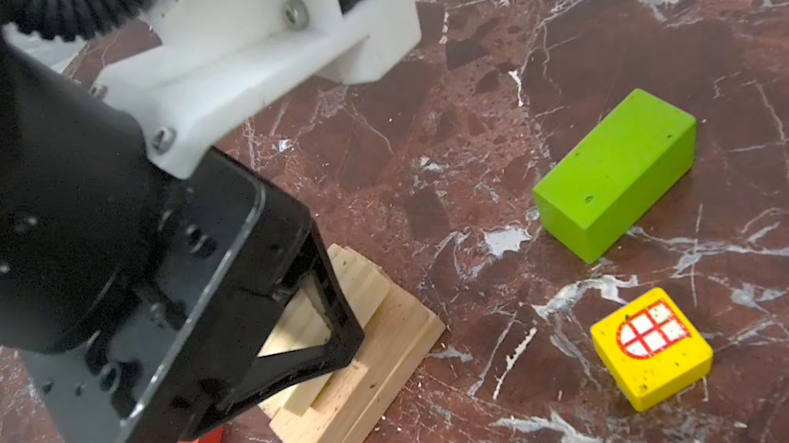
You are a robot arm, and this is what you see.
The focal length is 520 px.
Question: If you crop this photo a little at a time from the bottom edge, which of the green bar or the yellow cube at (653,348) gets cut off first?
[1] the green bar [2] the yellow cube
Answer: 2

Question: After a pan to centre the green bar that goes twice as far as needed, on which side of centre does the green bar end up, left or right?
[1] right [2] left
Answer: 2

